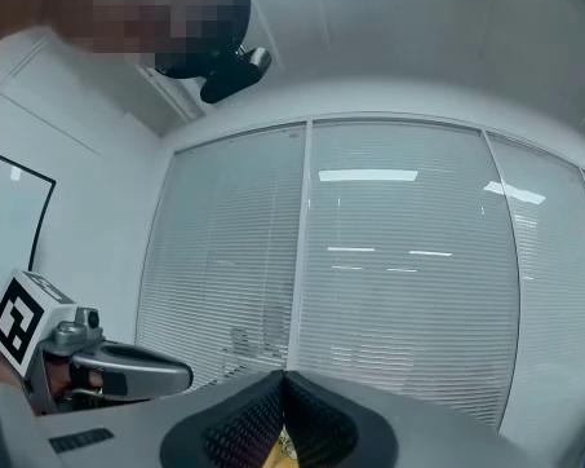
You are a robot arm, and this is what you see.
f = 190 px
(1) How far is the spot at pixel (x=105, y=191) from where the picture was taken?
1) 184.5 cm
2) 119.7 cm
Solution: 2
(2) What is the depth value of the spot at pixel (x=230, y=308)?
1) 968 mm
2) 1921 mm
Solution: 1
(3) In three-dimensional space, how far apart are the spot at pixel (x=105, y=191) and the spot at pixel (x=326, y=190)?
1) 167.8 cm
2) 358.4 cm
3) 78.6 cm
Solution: 1
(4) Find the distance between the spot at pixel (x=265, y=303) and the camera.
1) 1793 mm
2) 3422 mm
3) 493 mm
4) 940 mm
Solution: 4
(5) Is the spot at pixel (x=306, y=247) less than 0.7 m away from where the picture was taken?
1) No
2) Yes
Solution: 1
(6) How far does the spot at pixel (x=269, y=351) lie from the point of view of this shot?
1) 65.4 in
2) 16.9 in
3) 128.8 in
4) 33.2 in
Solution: 4
